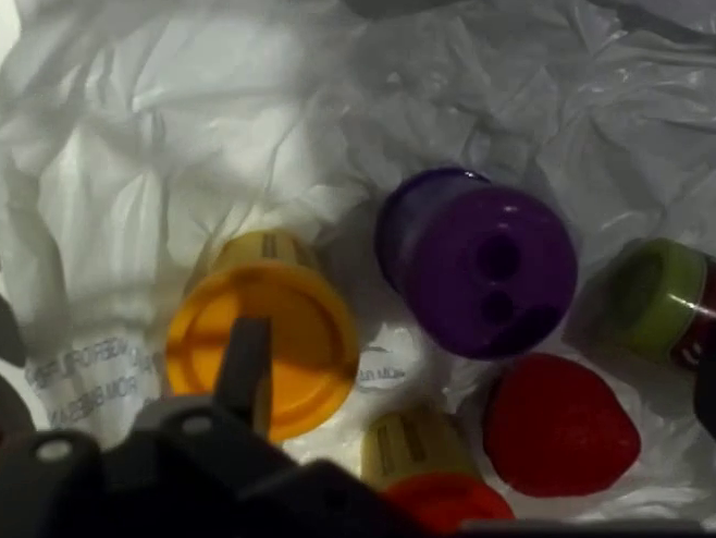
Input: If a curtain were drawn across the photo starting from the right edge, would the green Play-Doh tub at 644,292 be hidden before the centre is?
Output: yes
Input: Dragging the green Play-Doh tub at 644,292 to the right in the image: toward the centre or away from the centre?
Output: away from the centre
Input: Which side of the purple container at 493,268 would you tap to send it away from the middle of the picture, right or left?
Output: left
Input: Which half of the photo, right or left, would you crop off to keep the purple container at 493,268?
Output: left
